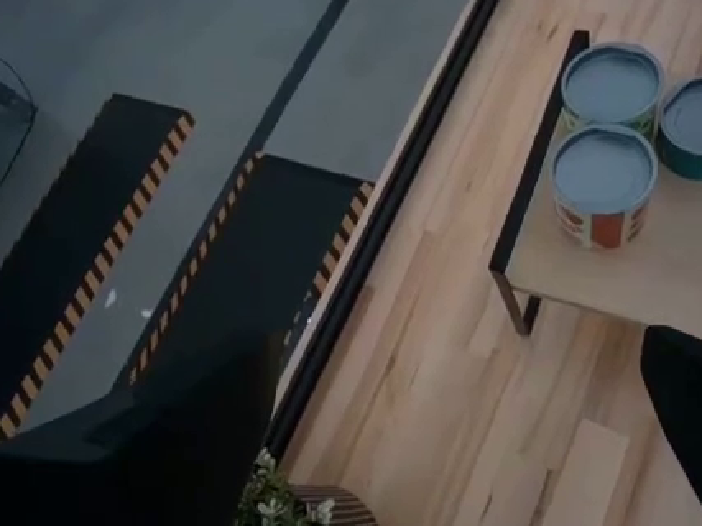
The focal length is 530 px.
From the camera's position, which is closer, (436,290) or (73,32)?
(436,290)

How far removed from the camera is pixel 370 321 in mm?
562

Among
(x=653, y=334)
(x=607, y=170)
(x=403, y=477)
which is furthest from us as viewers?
(x=403, y=477)

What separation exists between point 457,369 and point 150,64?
2251mm

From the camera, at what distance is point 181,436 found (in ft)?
0.24

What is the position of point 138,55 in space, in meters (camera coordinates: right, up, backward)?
(-0.889, 0.886, -2.392)

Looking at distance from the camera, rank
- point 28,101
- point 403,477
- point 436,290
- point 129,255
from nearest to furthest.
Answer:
point 403,477, point 436,290, point 129,255, point 28,101

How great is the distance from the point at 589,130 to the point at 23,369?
2074 mm

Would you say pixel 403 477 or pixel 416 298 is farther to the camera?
pixel 416 298

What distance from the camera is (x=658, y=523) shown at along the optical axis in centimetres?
39.4

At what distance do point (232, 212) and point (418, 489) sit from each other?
4.835 ft

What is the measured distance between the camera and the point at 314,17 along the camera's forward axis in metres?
2.09

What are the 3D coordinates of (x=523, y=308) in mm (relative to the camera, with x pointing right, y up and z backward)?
(168, -44, -499)

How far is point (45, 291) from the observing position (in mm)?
2027

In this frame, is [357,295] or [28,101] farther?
[28,101]

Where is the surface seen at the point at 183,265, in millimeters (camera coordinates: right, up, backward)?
(-541, -8, -1839)

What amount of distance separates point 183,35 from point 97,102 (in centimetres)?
45.2

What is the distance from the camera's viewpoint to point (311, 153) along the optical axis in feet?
6.01

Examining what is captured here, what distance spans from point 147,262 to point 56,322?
1.206 feet

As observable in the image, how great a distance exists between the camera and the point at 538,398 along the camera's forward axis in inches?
18.38

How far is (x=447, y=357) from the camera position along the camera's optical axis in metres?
0.52

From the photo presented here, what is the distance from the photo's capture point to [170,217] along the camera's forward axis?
1962 millimetres

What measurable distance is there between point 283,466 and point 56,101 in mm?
2429
